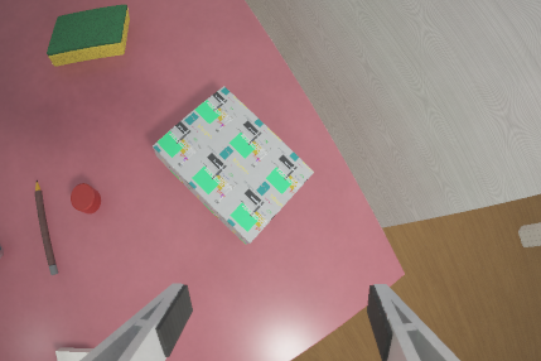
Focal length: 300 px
Prompt: Quick check: fingertips to the cylinder, along the approach axis, how far in cm? Roughly is fine.
Response: roughly 15 centimeters

Prompt: Tell me the sideways distance I'd have to cover to line up with the block at pixel (69, 356). Report lengths in cm. Roughly is fine.
Response: 24 centimeters left

Prompt: How much more forward travel do the fingers need to be level with the sponge at pixel (88, 34) in cm? Roughly is fine.
Response: roughly 22 centimeters

Prompt: How far left or right should I steer the arm to line up with the pen in cm? Roughly is fine.
Response: 27 centimeters left

Prompt: How far are you from the box at pixel (232, 163)? Measure from the fingertips. Report lengths in cm. Roughly is fine.
Response: roughly 21 centimeters

Prompt: The sponge at pixel (88, 34), left or right of the fingertips, and how much in cm? Roughly is fine.
Response: 26 centimeters left

